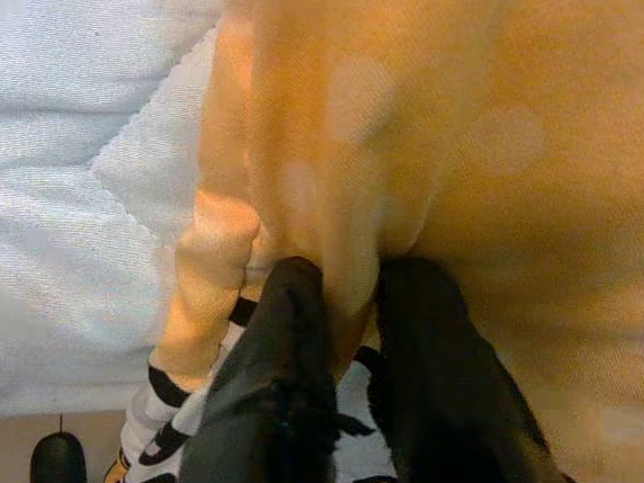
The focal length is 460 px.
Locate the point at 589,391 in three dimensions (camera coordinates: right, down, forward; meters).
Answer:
(0.054, 0.030, 0.091)

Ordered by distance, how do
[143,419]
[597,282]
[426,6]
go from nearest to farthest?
[426,6] < [597,282] < [143,419]

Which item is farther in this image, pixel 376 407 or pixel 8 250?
pixel 8 250

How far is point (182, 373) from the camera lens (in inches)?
4.52

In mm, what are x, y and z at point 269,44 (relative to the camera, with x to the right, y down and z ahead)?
(-9, -33, 75)

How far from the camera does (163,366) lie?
0.12 meters

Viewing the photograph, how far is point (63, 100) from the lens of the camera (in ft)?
0.29

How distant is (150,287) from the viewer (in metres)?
0.10

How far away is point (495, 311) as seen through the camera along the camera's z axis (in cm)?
8.8

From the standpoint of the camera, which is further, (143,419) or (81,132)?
(143,419)

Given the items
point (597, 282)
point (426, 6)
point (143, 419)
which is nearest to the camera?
point (426, 6)

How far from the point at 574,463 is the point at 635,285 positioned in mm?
44

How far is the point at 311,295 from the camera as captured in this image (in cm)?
7.5

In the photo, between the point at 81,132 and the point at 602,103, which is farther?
the point at 81,132

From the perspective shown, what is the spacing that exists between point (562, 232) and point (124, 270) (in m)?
0.09

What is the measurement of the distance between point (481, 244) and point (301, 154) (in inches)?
1.39

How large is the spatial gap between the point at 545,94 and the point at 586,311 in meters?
0.04

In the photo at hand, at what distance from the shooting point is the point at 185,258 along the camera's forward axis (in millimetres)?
99

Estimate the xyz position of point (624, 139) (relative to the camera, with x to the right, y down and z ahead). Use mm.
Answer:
(44, -15, 66)

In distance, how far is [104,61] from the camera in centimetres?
8.6

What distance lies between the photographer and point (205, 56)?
8.2 centimetres
